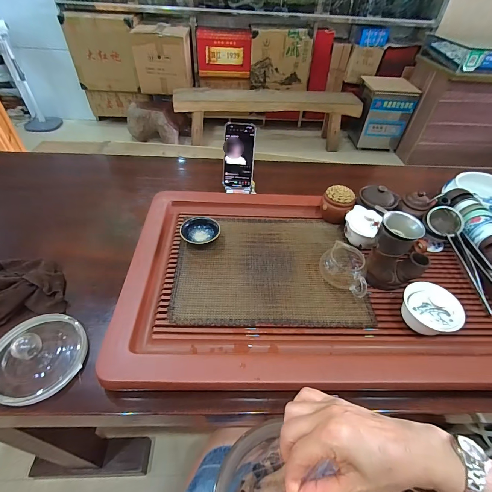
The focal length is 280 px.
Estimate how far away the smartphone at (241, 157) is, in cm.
75.0
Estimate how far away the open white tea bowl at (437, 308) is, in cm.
49.2
